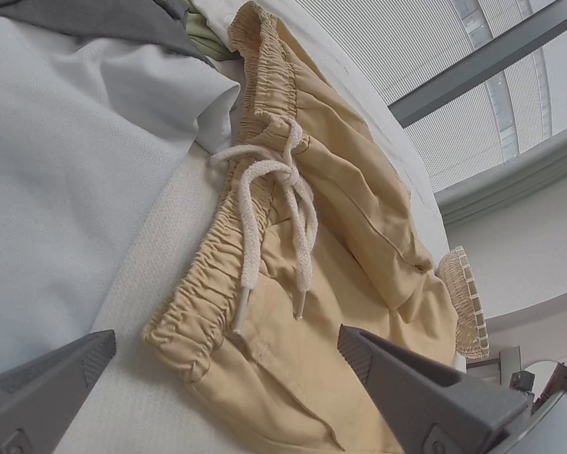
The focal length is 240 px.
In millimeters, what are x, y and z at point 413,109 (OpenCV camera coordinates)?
(755, -629, 1230)

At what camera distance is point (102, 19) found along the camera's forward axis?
7.1 centimetres

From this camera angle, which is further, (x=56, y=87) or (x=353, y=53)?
(x=353, y=53)

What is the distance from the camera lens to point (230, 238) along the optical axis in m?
0.118

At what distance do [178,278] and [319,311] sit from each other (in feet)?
0.304

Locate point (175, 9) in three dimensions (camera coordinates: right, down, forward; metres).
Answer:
(-0.063, -0.145, 0.112)

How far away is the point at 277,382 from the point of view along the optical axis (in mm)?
110

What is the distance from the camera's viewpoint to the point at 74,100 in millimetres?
61

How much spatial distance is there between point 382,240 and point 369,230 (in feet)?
0.048

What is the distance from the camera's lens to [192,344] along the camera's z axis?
0.282ft

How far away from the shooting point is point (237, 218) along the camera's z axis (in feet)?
0.410

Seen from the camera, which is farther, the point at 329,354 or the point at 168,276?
the point at 329,354

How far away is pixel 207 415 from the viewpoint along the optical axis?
0.090 metres

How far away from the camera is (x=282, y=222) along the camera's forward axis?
14.5cm

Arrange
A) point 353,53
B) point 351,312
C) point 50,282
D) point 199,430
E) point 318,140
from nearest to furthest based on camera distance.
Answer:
point 50,282, point 199,430, point 318,140, point 351,312, point 353,53

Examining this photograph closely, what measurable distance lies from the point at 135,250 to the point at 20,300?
0.167 feet

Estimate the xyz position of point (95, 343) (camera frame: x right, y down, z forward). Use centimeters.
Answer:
(-6.1, 4.1, 6.1)

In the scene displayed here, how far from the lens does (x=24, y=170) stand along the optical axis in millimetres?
48

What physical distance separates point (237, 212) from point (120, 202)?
0.061 meters

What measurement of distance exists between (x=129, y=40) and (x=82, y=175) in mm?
77

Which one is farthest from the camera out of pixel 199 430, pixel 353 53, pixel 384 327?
pixel 353 53

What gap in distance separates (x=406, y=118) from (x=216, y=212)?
1.472 metres

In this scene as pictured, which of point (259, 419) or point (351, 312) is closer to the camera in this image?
point (259, 419)
